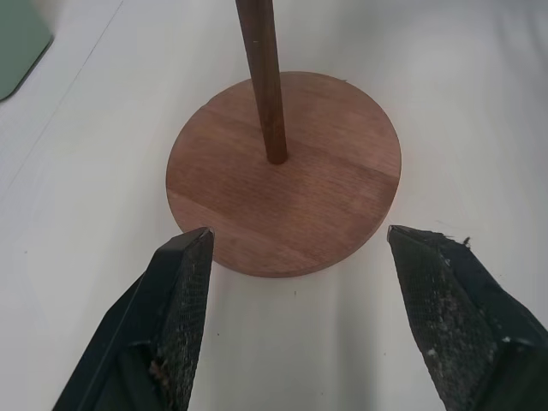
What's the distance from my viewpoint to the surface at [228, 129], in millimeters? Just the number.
218
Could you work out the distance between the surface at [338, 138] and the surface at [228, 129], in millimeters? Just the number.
71
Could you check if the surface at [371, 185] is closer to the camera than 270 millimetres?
Yes.
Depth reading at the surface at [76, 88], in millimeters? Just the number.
286
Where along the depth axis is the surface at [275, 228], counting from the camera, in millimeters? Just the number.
181
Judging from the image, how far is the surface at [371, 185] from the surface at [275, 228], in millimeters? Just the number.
57
